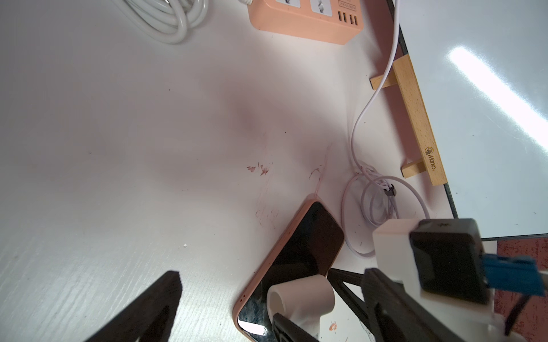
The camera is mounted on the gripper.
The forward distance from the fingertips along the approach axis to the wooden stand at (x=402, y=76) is 23.6 centimetres.
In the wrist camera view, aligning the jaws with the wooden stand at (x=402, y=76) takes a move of 18.5 centimetres right and 7.6 centimetres up.
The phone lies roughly 13.9 centimetres from the fingertips.
